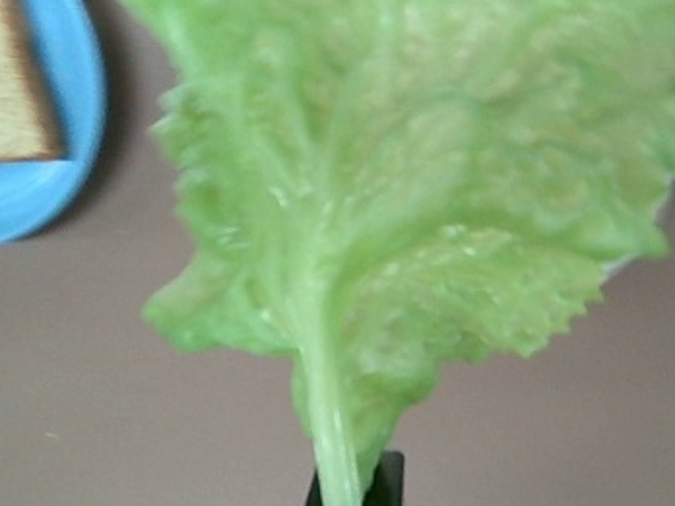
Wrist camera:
nearest pick (the spot at pixel <156, 169>, the spot at pixel <530, 177>) = spot at pixel <530, 177>
nearest pick (the spot at pixel <573, 497>, the spot at pixel <198, 47>) = spot at pixel <198, 47>
nearest pick (the spot at pixel <577, 307>, the spot at pixel <561, 347>) = spot at pixel <577, 307>
the spot at pixel <447, 456> z-depth (mm) = 487
point-to-point distance the spot at pixel <530, 177>–the spot at pixel <198, 47> (mm) = 68
